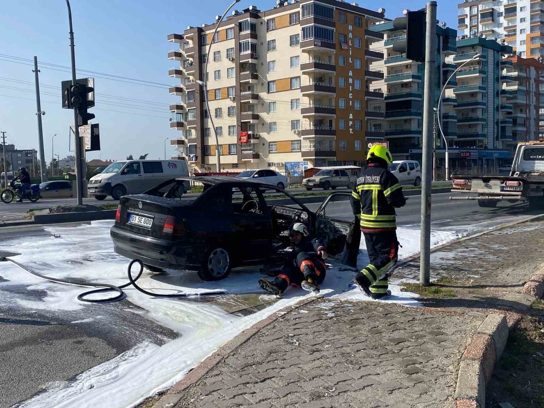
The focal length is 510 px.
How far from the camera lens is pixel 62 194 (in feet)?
105

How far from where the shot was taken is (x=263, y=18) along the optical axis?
221ft

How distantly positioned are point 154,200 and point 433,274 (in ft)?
13.1

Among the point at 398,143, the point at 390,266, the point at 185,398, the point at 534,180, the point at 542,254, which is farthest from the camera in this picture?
the point at 398,143

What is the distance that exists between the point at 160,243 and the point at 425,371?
12.2ft

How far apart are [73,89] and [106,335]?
11296 mm

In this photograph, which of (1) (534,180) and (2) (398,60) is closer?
(1) (534,180)

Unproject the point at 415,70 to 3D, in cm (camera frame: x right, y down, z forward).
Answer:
(2074, -1917, 7412)

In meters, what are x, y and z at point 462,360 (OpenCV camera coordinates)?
(1.43, 1.17, 3.85)

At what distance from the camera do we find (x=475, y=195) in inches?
661

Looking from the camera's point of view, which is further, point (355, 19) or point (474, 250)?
point (355, 19)

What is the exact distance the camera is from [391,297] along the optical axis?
5977mm

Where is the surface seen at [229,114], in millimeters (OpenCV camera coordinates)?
(-5993, -12684, 72875)

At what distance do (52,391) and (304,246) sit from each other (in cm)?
377

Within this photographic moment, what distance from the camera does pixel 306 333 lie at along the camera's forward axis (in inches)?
185

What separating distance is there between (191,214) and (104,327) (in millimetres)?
1961

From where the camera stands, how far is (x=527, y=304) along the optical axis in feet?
18.6

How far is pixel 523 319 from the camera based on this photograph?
5.20 meters

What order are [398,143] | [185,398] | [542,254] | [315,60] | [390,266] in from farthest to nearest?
1. [398,143]
2. [315,60]
3. [542,254]
4. [390,266]
5. [185,398]

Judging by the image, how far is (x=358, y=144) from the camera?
67.9 meters

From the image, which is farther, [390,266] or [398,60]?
[398,60]

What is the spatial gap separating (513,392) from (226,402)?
6.85 ft

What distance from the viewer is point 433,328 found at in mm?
4801
